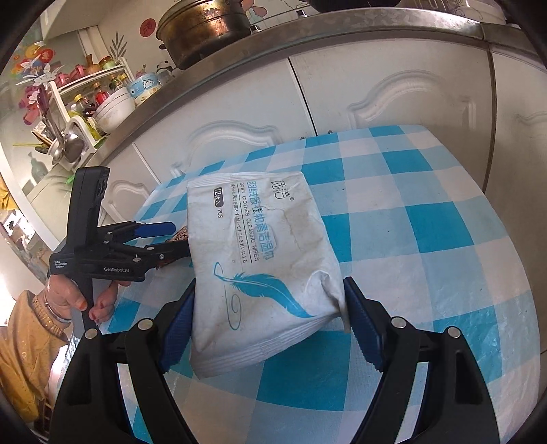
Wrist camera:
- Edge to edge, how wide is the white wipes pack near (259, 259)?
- 7.6 centimeters
